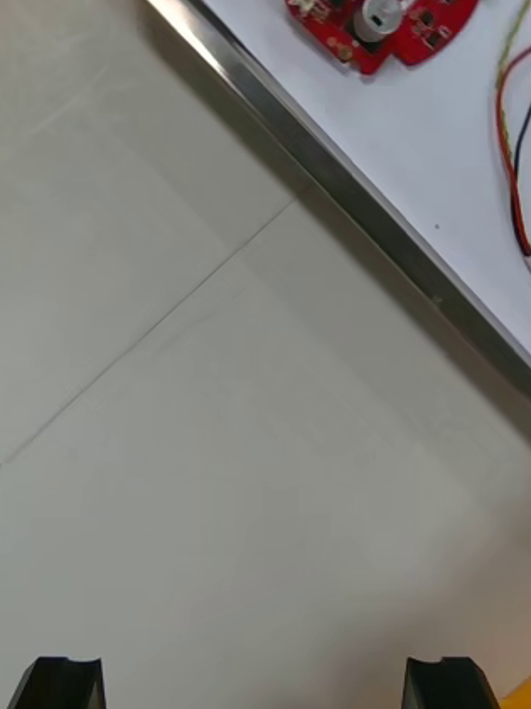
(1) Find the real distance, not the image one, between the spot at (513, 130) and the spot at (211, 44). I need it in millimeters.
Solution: ~135 mm
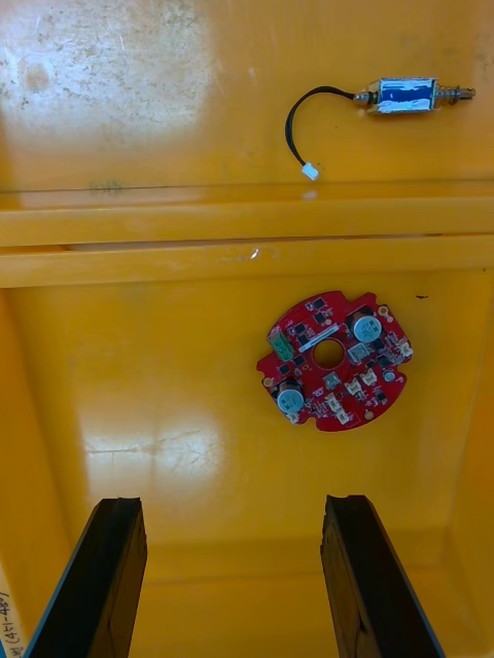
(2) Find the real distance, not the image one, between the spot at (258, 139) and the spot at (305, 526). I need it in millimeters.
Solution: ~280 mm
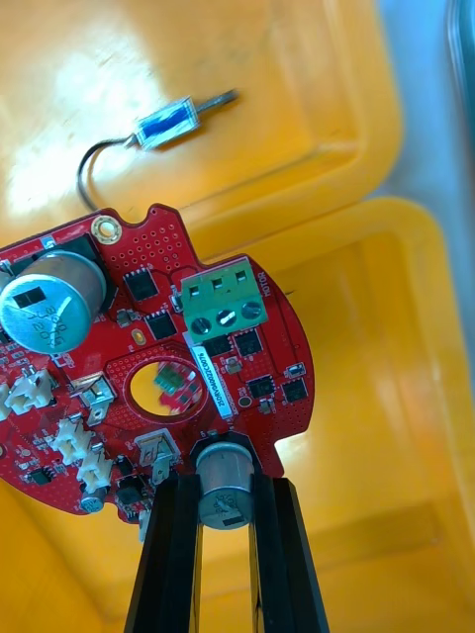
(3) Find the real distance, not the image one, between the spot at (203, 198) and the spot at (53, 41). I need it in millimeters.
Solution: ~107 mm
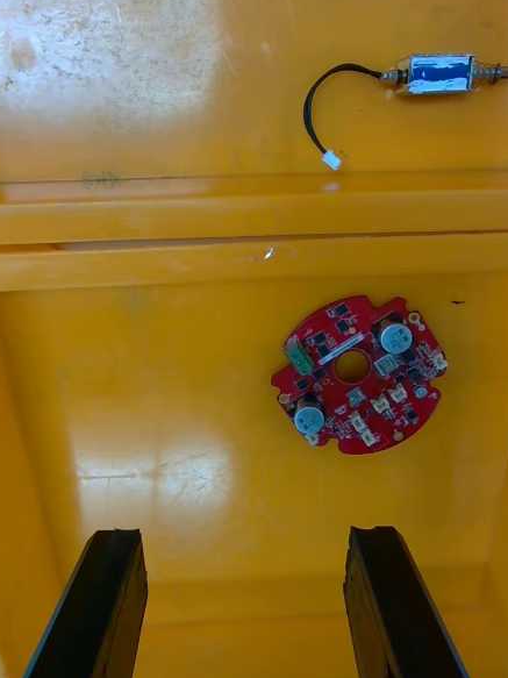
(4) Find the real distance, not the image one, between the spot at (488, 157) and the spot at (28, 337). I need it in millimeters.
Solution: ~258 mm
